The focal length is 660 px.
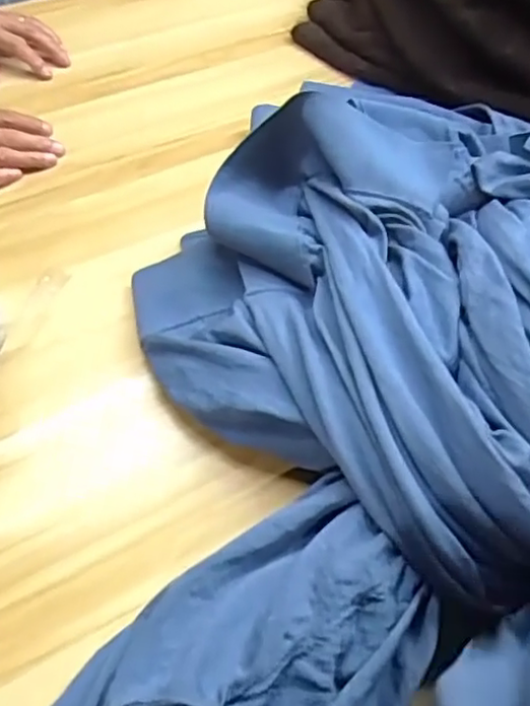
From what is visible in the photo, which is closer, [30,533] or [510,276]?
[510,276]

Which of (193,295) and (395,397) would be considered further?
(193,295)

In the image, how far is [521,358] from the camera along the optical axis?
16.96 inches

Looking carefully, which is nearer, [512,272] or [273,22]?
[512,272]

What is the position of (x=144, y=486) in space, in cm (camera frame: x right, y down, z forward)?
(-8.9, 9.5, 52.0)

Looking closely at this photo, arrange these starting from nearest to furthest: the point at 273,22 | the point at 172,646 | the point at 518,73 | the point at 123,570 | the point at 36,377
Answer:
the point at 172,646, the point at 123,570, the point at 36,377, the point at 518,73, the point at 273,22

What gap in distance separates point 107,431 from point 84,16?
0.568 metres

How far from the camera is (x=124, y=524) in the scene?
1.656 feet

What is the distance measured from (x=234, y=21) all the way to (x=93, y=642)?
2.301 feet

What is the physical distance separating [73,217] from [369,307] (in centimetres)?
32.1

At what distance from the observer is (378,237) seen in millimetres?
515

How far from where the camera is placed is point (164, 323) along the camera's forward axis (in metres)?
0.563

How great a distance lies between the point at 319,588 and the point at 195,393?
0.549 feet

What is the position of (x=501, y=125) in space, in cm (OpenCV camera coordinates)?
(23.1, -22.3, 61.4)

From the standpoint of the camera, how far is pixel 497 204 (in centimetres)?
51.4

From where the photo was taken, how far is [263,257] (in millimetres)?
538

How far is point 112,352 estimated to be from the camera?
1.907ft

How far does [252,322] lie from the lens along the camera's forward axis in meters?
0.527

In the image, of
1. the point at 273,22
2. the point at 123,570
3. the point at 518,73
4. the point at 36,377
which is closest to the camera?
the point at 123,570

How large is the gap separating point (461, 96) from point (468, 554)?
1.522 ft

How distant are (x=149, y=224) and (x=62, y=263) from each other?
0.090 m

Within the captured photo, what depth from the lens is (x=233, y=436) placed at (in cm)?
51.4

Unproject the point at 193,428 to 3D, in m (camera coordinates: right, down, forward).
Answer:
(-0.056, 0.056, 0.543)
